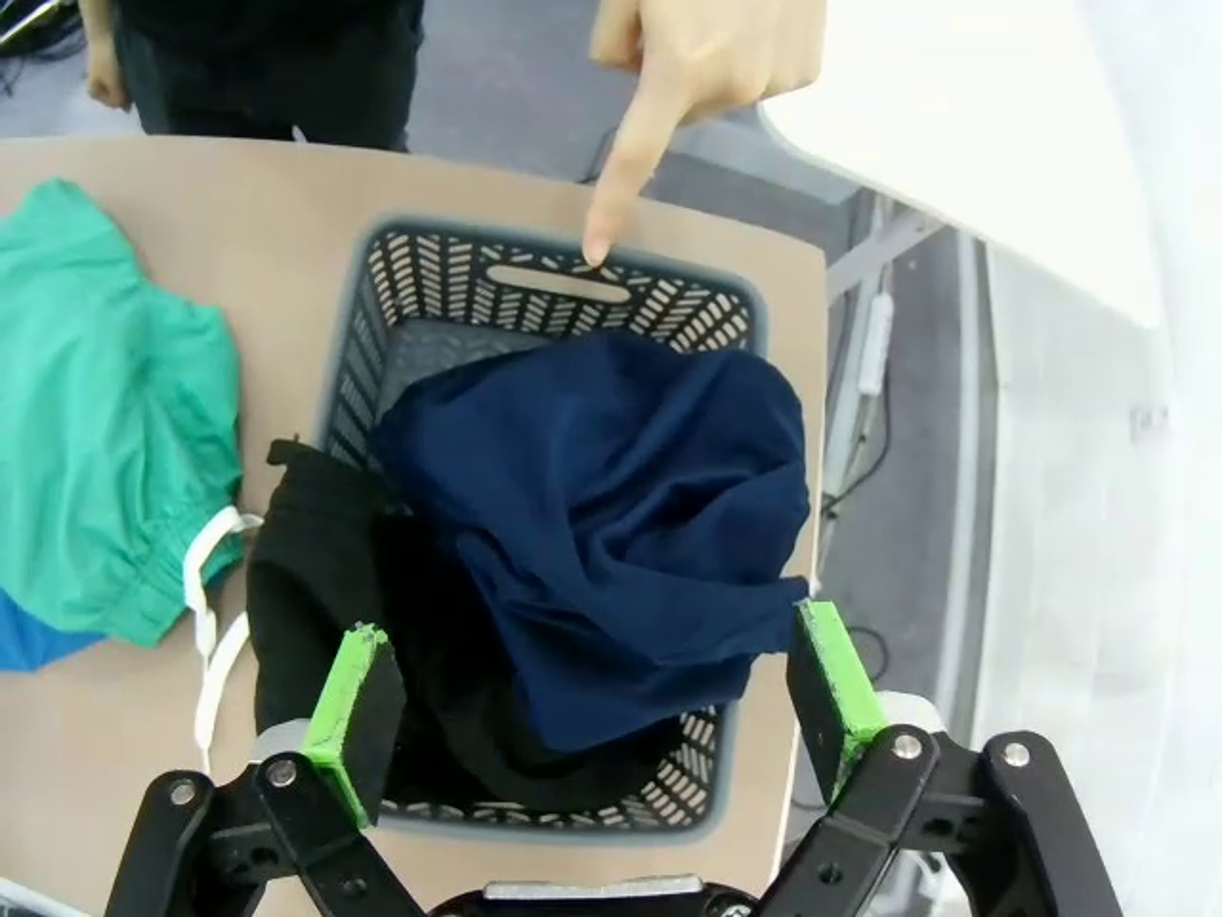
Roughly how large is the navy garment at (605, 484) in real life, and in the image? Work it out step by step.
Real span ≈ 18.1 cm
Edge pixels: (559, 344), (681, 712)
Span in pixels = √((681 − 559)² + (712 − 344)²) = 388 px
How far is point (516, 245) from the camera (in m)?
0.352
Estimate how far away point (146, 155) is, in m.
0.417
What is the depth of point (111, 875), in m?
0.341
